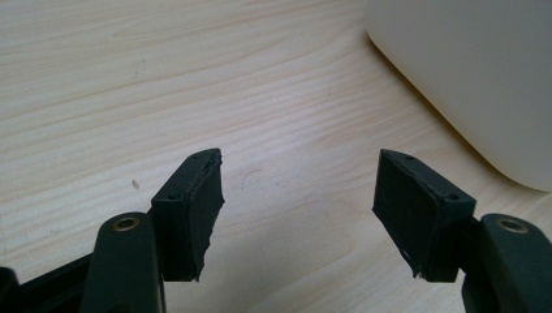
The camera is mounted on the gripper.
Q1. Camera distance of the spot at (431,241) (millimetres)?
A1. Depth: 72mm.

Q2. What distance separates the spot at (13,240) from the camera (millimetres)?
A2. About 120mm.

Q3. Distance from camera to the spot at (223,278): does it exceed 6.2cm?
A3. Yes

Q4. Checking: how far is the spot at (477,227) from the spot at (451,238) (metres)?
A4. Approximately 0.006m.

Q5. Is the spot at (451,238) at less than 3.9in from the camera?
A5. Yes

